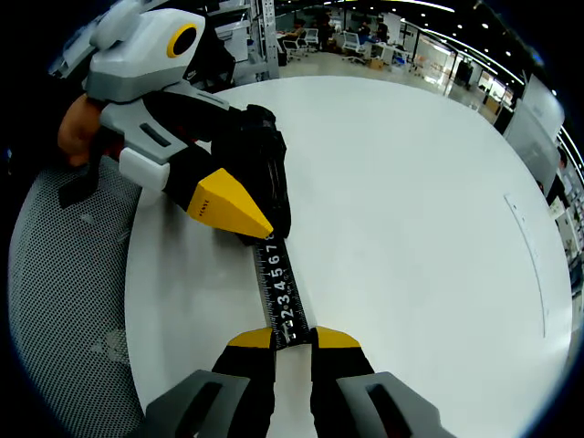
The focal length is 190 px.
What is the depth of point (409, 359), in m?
0.106
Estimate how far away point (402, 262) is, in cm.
14.4
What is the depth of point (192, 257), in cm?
15.0
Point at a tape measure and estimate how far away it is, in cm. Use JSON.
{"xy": [280, 297], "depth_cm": 11.4}
